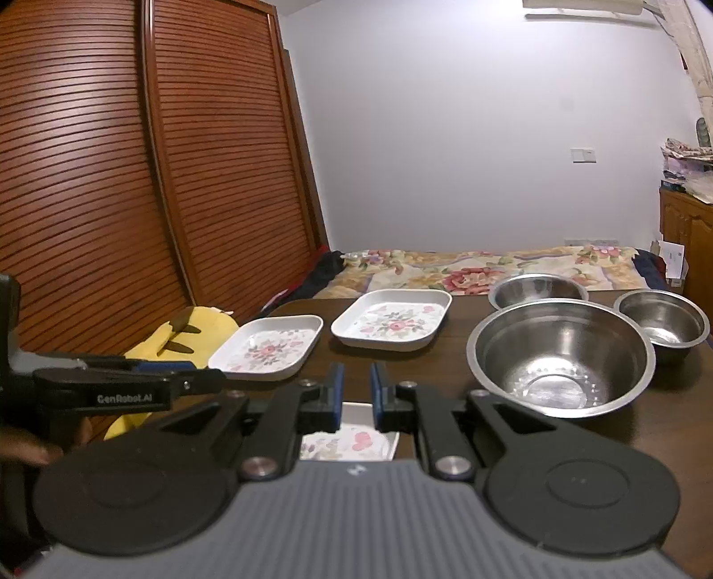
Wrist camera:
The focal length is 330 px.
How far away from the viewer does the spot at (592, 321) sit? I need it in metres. Maybe 0.259 m.
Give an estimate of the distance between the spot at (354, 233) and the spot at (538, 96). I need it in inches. Somewhere around 62.7 in.
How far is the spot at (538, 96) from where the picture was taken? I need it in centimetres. The spot at (538, 96) sits about 150.8 cm away.
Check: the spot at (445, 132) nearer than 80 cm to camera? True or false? False
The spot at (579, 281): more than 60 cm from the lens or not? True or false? True
